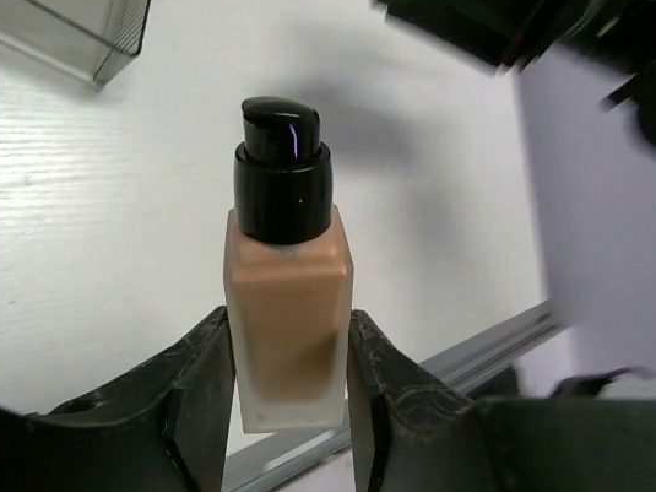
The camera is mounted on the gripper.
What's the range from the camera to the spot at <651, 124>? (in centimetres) 32.7 cm or so.
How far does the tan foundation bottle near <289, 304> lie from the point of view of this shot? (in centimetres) Roughly 11.9 cm.
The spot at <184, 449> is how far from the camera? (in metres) 0.083 m from the camera.
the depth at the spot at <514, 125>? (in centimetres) I'd estimate 69.5 cm.
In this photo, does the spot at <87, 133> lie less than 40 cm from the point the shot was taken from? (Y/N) Y
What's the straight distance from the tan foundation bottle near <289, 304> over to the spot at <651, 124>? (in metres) Around 0.320 m.
